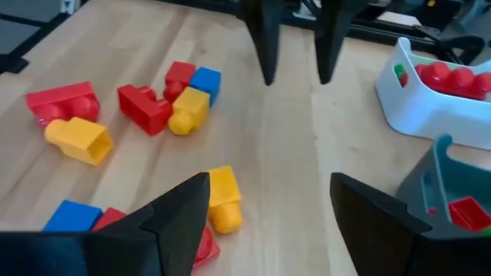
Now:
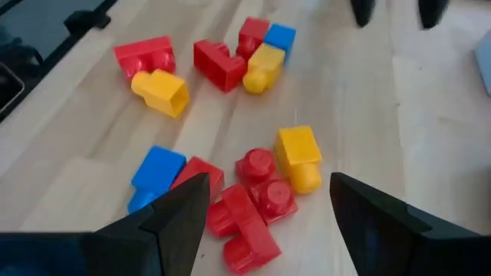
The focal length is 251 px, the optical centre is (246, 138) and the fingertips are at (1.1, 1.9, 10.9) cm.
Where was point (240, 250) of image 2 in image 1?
out of view
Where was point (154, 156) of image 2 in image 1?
[64, 211]
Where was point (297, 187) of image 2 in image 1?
[219, 228]
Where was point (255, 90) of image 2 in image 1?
[180, 133]
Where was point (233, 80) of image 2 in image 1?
[159, 123]
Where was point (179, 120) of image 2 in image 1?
[100, 167]
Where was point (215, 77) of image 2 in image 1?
[140, 121]
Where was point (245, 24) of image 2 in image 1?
[171, 69]
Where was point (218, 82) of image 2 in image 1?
[144, 126]
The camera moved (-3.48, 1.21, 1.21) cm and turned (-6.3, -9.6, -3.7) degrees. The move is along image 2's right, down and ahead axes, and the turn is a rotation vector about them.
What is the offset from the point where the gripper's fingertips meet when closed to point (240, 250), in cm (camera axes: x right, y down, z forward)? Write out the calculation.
In image 1: out of view, so can't triangulate
Depth by eye ≈ 18.2 cm
Right of the camera = (x - centre x) × depth / focal length = (240 - 246) × 18.2 / 251 = -0.4 cm
Down from the camera = (y - centre y) × depth / focal length = (250 - 138) × 18.2 / 251 = 8.1 cm
Offset = (right, down, depth) - fingertips = (-0.4, 8.1, 18.2) - (1.1, 1.9, 10.9) = (-1.5, 6.2, 7.3) cm
Would closing now pinch that exact spot? no
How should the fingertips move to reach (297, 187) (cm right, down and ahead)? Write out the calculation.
In image 1: (219, 228)
Lens distortion: small
Without the rotation = (219, 228) rotated by (6.3, 9.6, 3.7) degrees = (257, 197)
Parallax in x = 257 - 297 = -40 px
Pixels from centre = 257 - 246 = 11 px
Depth = (focal length × move right - pixels from centre × move ahead) / parallax = (251 × (-3.48) - 11 × 1.21) / (-40) = (-873.48 - 13.31) / (-40) = -886.79 / (-40) = 22.2 cm
Right of the camera = (x - centre x) × depth / focal length = (297 - 246) × 22.2 / 251 = 4.5 cm
Down from the camera = (y - centre y) × depth / focal length = (187 - 138) × 22.2 / 251 = 4.3 cm
Offset = (right, down, depth) - fingertips = (4.5, 4.3, 22.2) - (1.1, 1.9, 10.9) = (3.4, 2.4, 11.3) cm
Would closing now pinch that exact spot? no
